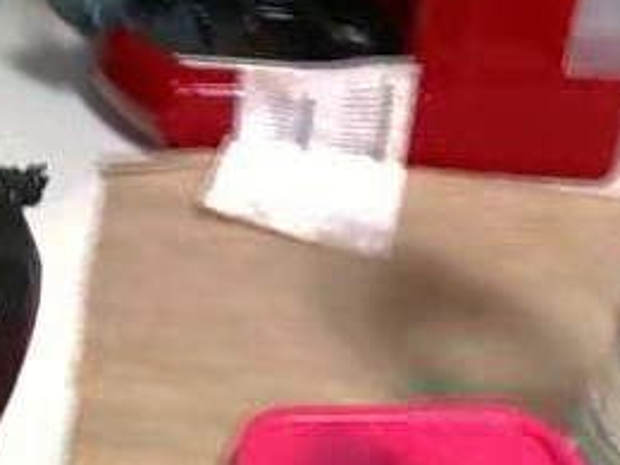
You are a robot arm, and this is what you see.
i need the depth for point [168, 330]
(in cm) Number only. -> 31.5
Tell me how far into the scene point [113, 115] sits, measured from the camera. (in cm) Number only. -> 44.6
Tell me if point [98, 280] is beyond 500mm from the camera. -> nope
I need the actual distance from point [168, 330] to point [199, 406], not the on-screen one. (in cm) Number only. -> 3.7
